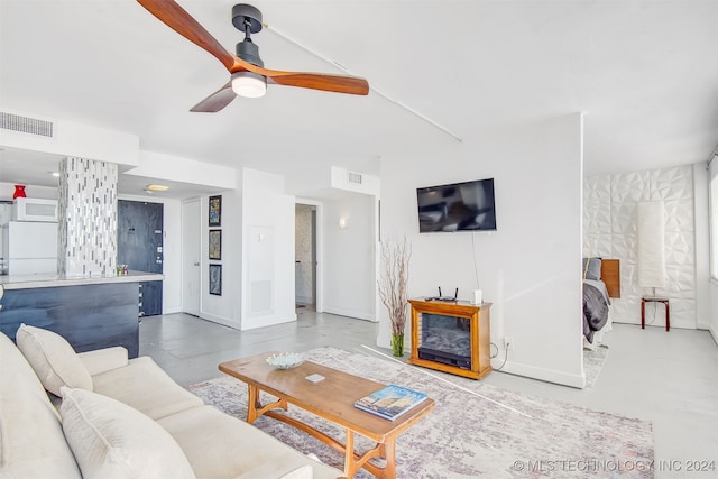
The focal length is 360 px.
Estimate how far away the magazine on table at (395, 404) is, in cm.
192.7
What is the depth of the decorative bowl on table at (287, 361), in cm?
251.2
